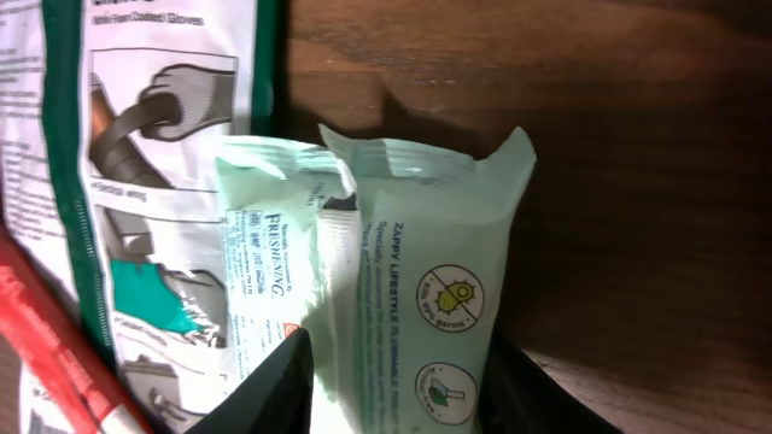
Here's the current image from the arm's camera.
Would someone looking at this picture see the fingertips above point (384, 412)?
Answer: yes
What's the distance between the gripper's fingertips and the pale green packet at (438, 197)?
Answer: 42 millimeters
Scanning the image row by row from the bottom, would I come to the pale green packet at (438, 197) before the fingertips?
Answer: no
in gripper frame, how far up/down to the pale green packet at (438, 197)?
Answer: up: 40 millimeters
